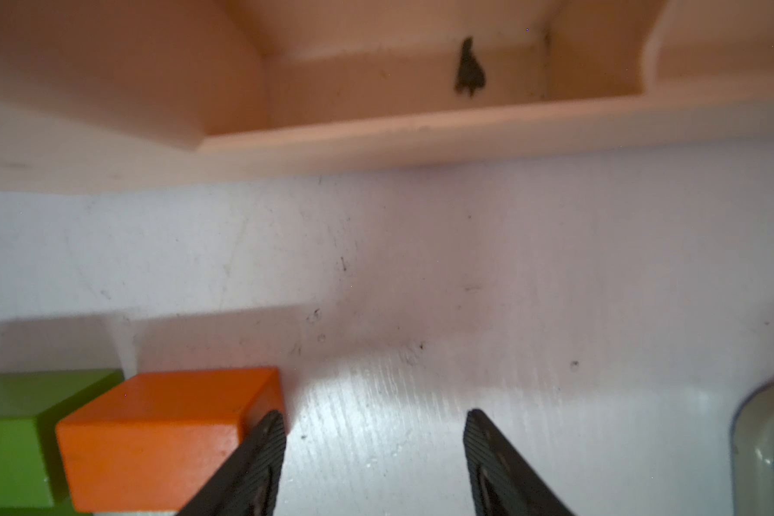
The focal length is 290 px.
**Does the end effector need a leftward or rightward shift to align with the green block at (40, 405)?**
Left.

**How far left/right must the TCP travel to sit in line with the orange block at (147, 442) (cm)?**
7.3 centimeters left.

